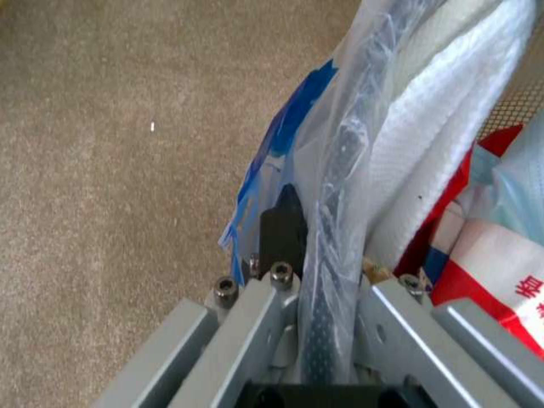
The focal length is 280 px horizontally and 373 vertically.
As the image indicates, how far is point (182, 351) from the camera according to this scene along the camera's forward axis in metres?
0.072

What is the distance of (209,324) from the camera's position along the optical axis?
8.3 cm

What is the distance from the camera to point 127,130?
1.302 feet

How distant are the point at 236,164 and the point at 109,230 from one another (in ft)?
0.602

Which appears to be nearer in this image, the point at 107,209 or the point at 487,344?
the point at 487,344

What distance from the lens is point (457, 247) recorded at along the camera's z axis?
0.421 ft

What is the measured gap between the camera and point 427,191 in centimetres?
11.8

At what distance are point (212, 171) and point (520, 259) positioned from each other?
0.357m

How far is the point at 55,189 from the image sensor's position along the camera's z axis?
35.4 cm

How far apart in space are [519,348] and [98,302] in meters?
0.381

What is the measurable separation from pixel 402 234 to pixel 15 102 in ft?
1.607

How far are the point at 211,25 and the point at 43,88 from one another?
0.263 m

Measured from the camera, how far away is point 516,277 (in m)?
0.106

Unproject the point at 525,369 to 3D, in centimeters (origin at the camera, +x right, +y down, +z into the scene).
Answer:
(6.1, 2.9, 6.6)

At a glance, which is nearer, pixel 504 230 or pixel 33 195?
pixel 504 230

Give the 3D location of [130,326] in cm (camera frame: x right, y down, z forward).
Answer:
(-17.0, 10.8, 33.2)

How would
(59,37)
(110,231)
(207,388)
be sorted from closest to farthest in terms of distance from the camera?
1. (207,388)
2. (110,231)
3. (59,37)

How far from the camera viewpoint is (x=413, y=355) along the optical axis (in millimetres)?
73

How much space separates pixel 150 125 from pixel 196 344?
0.384 metres

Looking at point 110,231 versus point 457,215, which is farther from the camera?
point 110,231

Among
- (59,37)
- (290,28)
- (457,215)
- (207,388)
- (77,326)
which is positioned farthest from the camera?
(290,28)

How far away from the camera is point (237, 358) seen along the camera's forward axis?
6.8 cm

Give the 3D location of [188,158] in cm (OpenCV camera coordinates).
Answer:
(-12.1, -5.3, 40.6)
